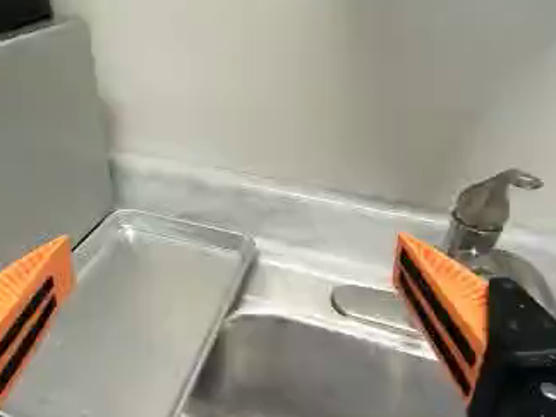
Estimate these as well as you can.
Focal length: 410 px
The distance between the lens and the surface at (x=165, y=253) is 56.5 centimetres.
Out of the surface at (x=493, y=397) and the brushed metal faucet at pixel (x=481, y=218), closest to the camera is the surface at (x=493, y=397).
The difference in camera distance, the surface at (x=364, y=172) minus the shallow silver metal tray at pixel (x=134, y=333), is 8.4 centimetres.
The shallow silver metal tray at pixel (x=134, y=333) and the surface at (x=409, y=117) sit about 40.2 centimetres from each other.
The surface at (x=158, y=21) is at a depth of 48.2 centimetres.
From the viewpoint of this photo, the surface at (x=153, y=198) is 61.1 centimetres away.
